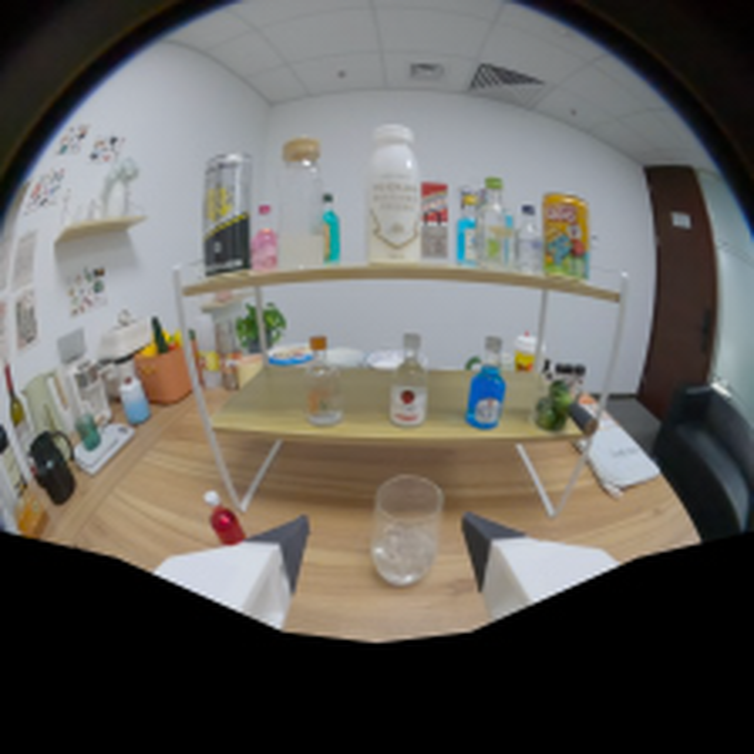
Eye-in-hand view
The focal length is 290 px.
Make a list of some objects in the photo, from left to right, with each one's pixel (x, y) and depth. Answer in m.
- white bottle: [203, 324], 0.714 m
- small red bottle: [223, 520], 0.290 m
- black beverage can: [227, 210], 0.231 m
- small pink bottle: [264, 237], 0.346 m
- two-tier wooden shelf: [270, 402], 0.377 m
- glass jar with lid: [301, 213], 0.237 m
- clear glass liquor bottle: [324, 405], 0.310 m
- blue liquor bottle: [331, 223], 0.339 m
- white bottle: [392, 169], 0.212 m
- clear drinking glass: [408, 509], 0.298 m
- clear glass liquor bottle: [408, 385], 0.296 m
- clear glass liquor bottle: [469, 207], 0.318 m
- blue liquor bottle: [486, 395], 0.293 m
- clear glass liquor bottle: [489, 220], 0.226 m
- white bottle: [530, 247], 0.318 m
- yellow beverage can: [563, 217], 0.210 m

